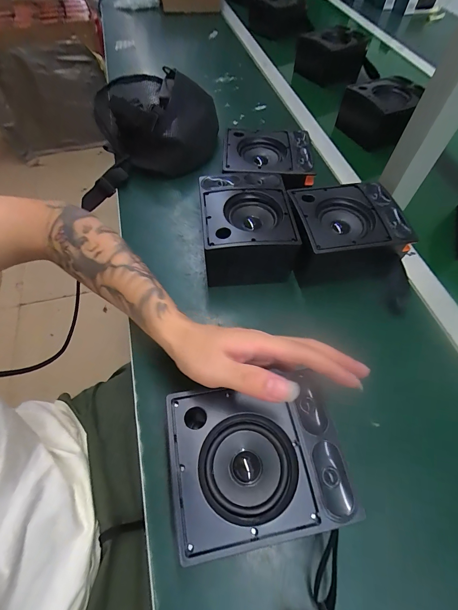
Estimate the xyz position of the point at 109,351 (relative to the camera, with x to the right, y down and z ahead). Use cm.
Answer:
(-49.9, 19.4, 123.5)

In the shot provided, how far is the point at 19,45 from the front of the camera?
1362mm

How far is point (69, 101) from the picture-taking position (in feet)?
4.80

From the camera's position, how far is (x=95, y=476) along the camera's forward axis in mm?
433

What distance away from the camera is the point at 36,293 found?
124.4cm

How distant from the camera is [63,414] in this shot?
48.1 centimetres

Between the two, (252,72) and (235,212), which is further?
(252,72)

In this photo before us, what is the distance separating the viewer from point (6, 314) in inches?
48.51

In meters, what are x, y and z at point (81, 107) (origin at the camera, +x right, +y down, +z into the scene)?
(-0.732, -0.984, 1.471)

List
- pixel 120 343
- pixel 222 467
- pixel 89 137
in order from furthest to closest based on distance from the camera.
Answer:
1. pixel 89 137
2. pixel 120 343
3. pixel 222 467

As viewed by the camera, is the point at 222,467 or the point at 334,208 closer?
the point at 222,467

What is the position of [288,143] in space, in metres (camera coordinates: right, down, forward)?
(0.094, -0.253, 0.464)

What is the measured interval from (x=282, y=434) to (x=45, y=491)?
1.073ft

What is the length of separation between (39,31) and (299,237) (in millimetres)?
1755

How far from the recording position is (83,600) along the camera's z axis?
35.9 cm

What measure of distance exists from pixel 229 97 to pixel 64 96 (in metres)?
1.24

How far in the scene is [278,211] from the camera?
0.40 metres

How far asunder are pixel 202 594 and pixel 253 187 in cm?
44.3

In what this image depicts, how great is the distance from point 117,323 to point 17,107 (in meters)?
1.29

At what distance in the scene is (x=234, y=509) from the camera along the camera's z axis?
22.7 centimetres

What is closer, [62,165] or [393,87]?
[393,87]

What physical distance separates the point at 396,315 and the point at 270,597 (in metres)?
0.33

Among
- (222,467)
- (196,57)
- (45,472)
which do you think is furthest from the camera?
(196,57)
